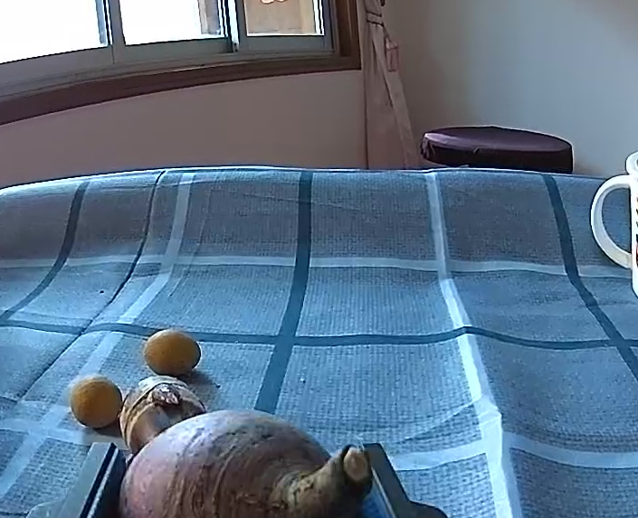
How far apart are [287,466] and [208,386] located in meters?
0.191

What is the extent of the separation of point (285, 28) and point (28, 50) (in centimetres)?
114.2

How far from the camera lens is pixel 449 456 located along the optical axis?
0.215 meters

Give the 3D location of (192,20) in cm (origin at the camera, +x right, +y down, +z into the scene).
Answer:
(-40.6, -82.9, 174.9)

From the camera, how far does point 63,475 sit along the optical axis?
207mm

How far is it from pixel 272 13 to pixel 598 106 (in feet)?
4.672

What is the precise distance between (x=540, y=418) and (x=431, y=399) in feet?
0.180

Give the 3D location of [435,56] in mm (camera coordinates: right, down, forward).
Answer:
(571, -957, 2474)

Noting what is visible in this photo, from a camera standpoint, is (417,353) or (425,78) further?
(425,78)

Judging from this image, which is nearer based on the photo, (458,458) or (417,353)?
(458,458)

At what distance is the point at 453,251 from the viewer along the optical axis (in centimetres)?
41.2

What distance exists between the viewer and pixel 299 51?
2.137m

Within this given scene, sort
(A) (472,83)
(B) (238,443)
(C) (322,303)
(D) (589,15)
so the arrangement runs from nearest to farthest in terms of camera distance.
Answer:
(B) (238,443)
(C) (322,303)
(D) (589,15)
(A) (472,83)

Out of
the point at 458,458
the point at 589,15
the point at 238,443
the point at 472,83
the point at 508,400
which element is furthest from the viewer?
the point at 472,83

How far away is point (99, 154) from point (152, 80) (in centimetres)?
28.2

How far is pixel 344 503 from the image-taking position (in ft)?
0.297

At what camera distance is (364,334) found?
323 millimetres

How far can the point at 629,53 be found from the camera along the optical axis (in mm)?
1986

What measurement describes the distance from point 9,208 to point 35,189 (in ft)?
0.105

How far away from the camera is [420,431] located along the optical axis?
0.777 ft

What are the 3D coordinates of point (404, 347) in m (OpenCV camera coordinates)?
(0.048, 0.049, 0.306)

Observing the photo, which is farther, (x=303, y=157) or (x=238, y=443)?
(x=303, y=157)

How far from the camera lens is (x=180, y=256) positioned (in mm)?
426
